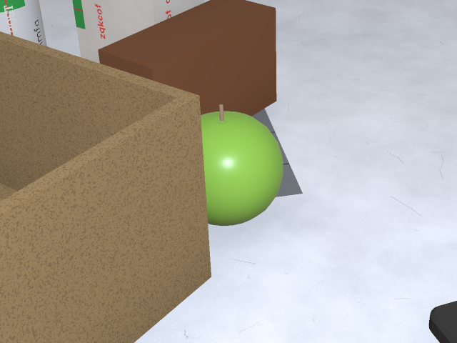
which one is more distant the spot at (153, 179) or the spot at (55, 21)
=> The spot at (55, 21) is deeper.
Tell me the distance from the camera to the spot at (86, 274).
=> Close to 37.7 cm.
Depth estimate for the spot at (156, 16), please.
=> Approximately 60.6 cm.
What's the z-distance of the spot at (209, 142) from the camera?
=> It's about 47.4 cm away.
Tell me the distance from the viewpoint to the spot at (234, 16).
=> Depth: 60.2 cm.
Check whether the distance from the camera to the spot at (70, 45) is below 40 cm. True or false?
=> false
